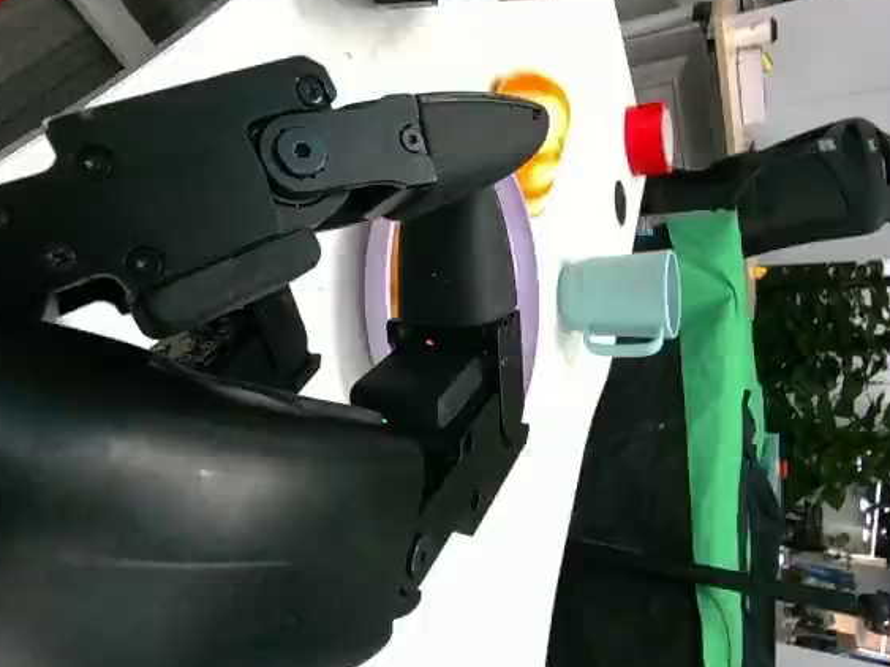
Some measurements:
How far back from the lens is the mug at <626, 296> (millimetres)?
around 530 millimetres

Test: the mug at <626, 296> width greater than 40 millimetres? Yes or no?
yes

